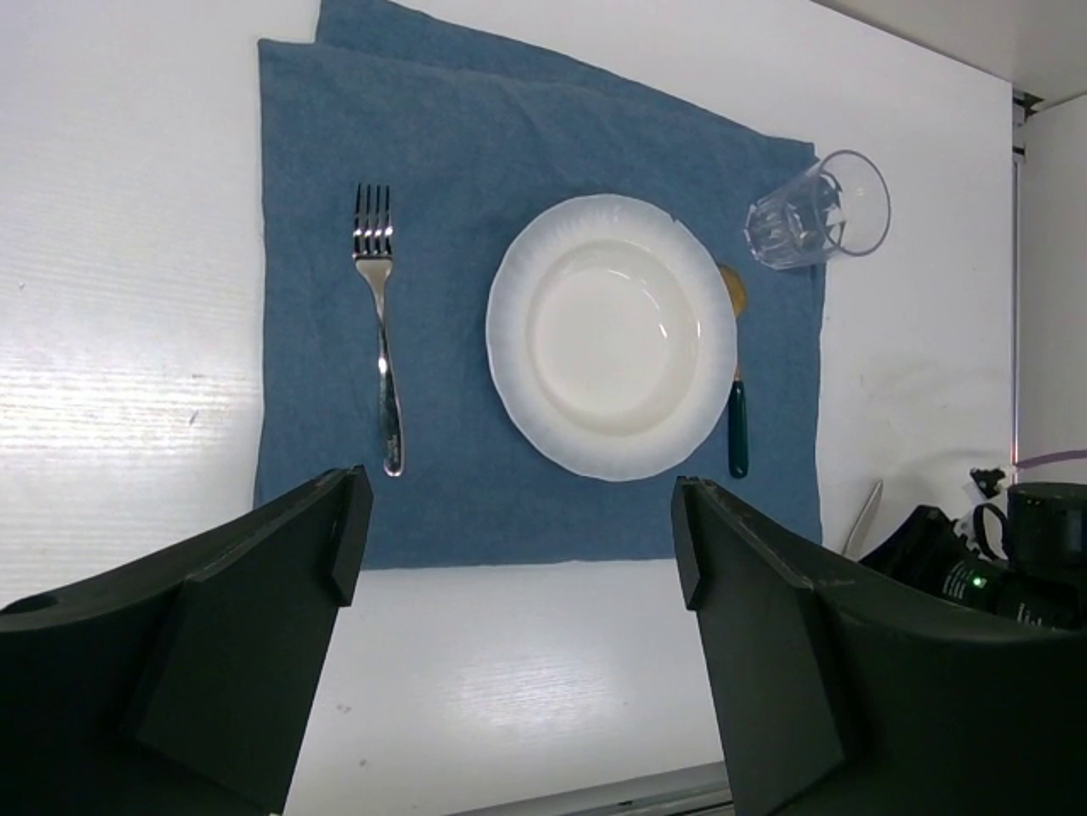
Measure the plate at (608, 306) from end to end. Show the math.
Physical size ≈ 20.7 cm
Endpoints: (611, 196), (611, 480)
Apparent size = 480 − 196 = 284 px
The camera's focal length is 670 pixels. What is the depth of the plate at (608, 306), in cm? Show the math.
Distance from the camera = focal length × physical size / apparent size = 670 × 20.7 / 284 = 48.8 cm
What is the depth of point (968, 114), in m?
0.719
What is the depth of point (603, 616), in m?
0.521
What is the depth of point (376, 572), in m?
0.450
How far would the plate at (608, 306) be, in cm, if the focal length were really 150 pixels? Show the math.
Distance from the camera = focal length × physical size / apparent size = 150 × 20.7 / 284 = 10.9 cm
